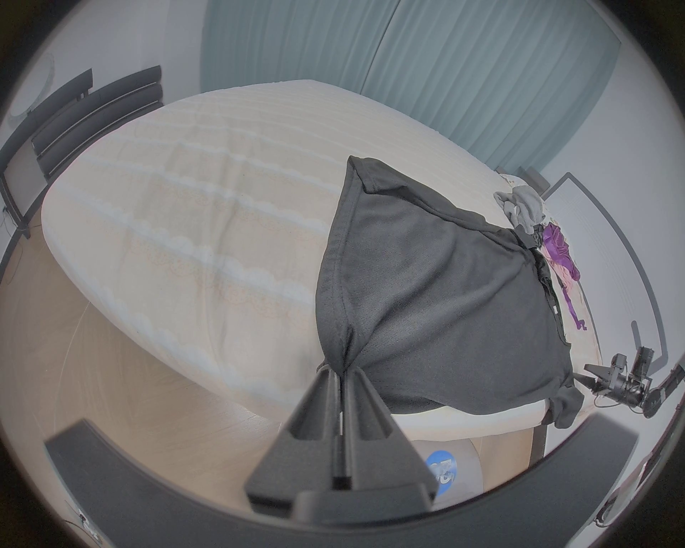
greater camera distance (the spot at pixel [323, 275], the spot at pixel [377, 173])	The spot at pixel [377, 173]
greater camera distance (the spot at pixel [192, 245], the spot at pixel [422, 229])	The spot at pixel [422, 229]
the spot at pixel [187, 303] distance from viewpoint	11.4 centimetres
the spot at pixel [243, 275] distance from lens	13.8 centimetres
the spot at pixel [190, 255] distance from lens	13.0 centimetres
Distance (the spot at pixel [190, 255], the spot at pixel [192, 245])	1.0 centimetres
